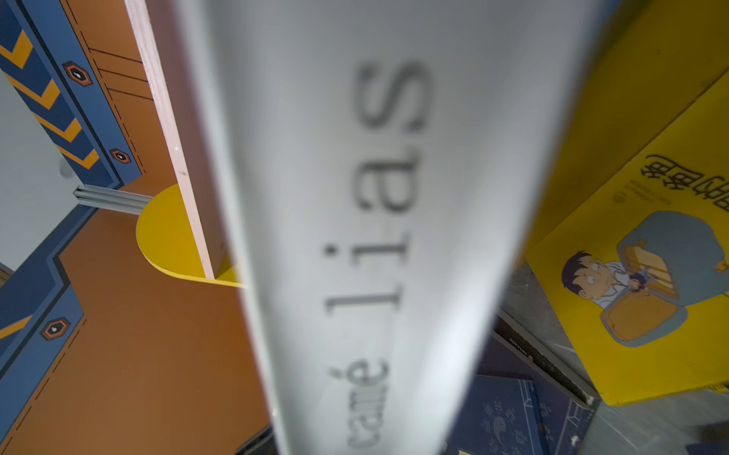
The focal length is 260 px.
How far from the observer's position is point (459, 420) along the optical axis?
0.336 m

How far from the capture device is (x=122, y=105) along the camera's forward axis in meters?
0.564

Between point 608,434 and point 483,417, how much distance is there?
11.8cm

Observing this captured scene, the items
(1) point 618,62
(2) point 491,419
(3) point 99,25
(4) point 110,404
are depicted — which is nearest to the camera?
(1) point 618,62

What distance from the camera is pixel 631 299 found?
208 millimetres

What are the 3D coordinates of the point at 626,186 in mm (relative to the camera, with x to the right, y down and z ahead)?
(232, -28, 219)

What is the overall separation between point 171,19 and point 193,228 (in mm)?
189

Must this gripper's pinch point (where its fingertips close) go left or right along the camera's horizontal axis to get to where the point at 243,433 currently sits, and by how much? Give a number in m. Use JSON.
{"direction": "left", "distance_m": 0.241}

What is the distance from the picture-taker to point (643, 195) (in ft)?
0.685

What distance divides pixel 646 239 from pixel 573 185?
8.6 cm

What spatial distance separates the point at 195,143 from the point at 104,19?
0.446m

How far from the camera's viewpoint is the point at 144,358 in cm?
58.1

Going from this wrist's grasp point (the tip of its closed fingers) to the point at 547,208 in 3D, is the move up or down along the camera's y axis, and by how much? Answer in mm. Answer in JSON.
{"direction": "up", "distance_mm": 64}

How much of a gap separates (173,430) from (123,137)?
0.634m

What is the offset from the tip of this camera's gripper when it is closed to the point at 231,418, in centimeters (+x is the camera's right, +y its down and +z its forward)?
(-27.0, 35.5, 46.4)

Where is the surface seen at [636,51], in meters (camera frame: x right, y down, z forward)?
(0.261, -0.148, 0.238)

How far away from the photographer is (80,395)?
1.712 ft

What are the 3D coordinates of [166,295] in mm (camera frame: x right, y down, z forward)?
(-491, 182, 665)

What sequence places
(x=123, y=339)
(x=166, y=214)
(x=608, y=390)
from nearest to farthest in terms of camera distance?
(x=608, y=390), (x=166, y=214), (x=123, y=339)

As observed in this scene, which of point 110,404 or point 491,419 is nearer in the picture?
point 491,419

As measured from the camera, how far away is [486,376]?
31.1 centimetres

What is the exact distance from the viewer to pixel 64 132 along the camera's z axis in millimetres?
616

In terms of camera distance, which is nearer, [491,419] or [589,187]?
[589,187]

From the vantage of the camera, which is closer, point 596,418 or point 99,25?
point 596,418

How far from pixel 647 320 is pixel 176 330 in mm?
812

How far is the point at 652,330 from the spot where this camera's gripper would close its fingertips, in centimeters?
24.7

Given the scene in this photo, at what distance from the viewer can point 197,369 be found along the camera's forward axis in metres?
0.594
